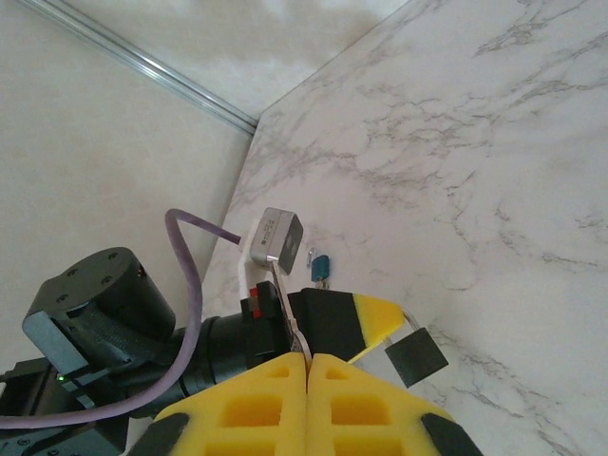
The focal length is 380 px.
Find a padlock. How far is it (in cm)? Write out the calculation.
Location: (415, 356)
Opposite edges: (395, 368), (436, 345)
Span in pixels = √((436 - 395)² + (368 - 345)²) = 47 px
Real span ≈ 3.1 cm
Depth = focal length · real span / span in pixels = 380 · 3.1 / 47 = 25.1 cm
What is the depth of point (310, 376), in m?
0.078
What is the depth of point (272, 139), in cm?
73.7
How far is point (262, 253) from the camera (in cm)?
26.3
